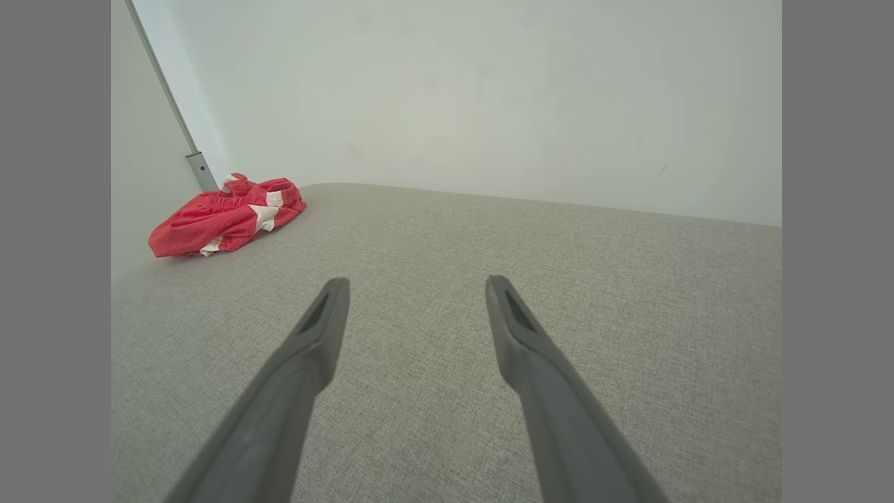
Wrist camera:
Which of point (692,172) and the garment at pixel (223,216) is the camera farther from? point (692,172)
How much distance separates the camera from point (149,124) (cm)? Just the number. 83.2
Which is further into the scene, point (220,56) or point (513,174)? point (220,56)
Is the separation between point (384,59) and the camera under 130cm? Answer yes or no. Yes.
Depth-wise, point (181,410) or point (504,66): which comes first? point (181,410)
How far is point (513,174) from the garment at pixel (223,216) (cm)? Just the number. 43.7
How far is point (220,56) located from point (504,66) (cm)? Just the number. 74.2
